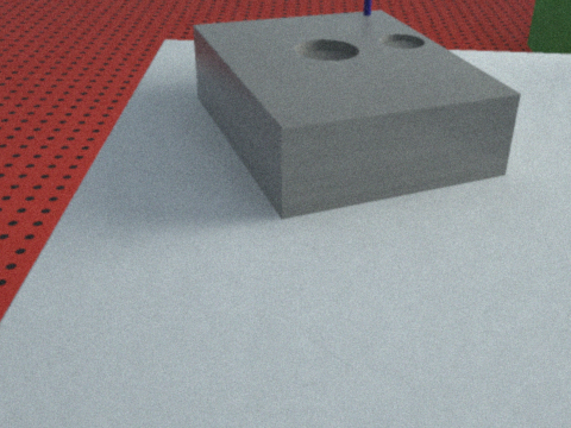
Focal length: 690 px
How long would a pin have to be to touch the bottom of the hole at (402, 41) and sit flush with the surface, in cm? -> 0.6 centimeters
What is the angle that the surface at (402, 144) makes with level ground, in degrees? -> 90 deg
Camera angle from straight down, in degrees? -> 58 deg
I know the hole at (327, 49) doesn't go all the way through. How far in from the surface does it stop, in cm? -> 0.9 centimeters
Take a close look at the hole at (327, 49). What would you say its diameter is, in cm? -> 5.0 centimeters
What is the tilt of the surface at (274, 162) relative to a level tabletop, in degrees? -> 90 deg
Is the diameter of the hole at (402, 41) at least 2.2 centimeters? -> yes
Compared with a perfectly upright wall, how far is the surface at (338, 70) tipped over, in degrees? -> 90 deg
